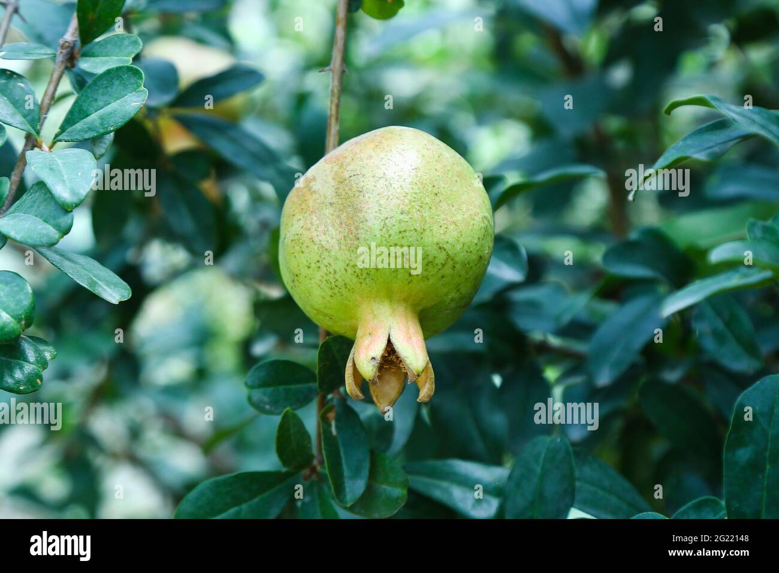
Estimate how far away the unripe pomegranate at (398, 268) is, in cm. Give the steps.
Endpoints: (384, 126), (384, 412)
Physical span ≈ 8.9 cm
Span in the image = 412 − 126 = 286 px
Focal length ≈ 1930 px
Distance = focal length × physical span / span in the image = 1930 × 8.9 / 286 = 60.1 cm
